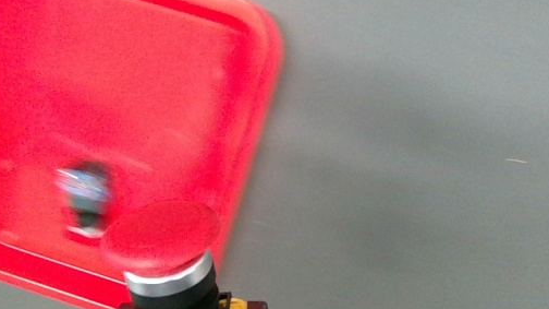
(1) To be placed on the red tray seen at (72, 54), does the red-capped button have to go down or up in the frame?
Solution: up
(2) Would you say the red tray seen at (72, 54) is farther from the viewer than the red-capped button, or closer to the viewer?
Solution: farther
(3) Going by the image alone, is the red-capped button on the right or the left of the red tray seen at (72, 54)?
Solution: right
